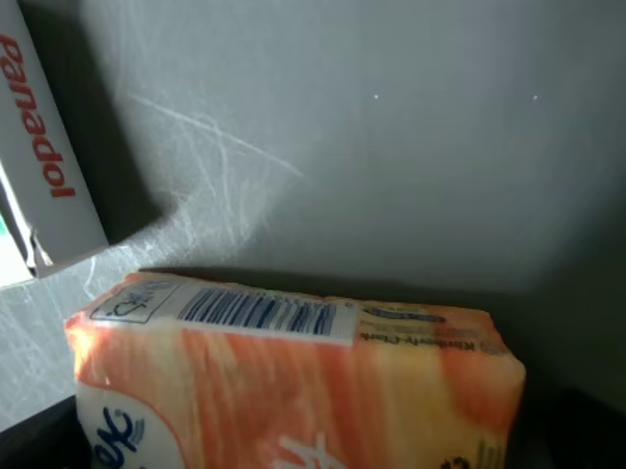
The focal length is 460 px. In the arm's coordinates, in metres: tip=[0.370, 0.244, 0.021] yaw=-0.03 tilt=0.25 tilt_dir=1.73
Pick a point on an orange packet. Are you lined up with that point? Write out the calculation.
Orange packet: at (263, 395)
Going straight down, the gripper lands at: (326, 412)
Gap right in the image ≈ -0.008 m
Gap up in the image ≈ 0.016 m
Image right, in the arm's axes = (cos(yaw), sin(yaw)) = (cos(-0.03), sin(-0.03)) = (1.000, -0.030)
Image up, in the arm's axes = (-sin(yaw), cos(yaw)) = (0.030, 1.000)
Move = gap right * image right + gap up * image up = -0.008 * (1.000, -0.030) + 0.016 * (0.030, 1.000) = (-0.008, 0.016) m
Target = tip + move = (0.370, 0.244) + (-0.008, 0.016) = (0.362, 0.260) m
Length of the move = sqrt((-0.008)^2 + 0.016^2) = 0.018 m
Lined up (within 0.02 m)? 0.018 < 0.02, so yes
